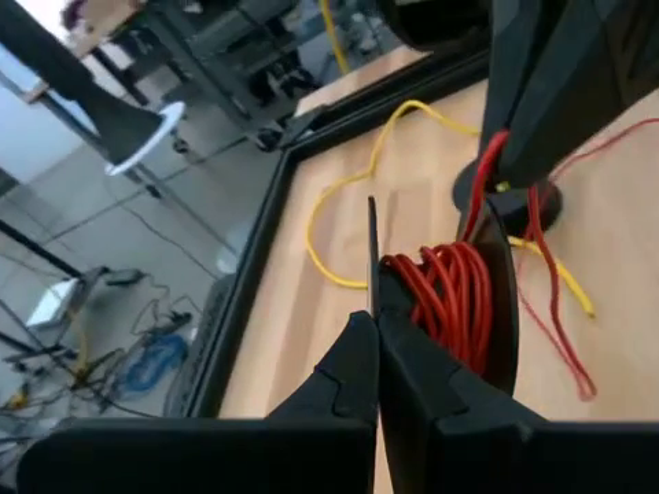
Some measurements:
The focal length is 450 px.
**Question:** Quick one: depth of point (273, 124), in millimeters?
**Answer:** 2577 mm

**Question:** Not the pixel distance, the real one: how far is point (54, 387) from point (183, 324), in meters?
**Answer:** 0.875 m

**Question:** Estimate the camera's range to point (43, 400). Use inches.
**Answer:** 85.3 in

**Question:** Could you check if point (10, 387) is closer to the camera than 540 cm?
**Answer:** yes

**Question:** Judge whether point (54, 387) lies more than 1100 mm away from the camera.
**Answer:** yes

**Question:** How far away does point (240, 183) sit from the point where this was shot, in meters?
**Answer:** 2.539 m

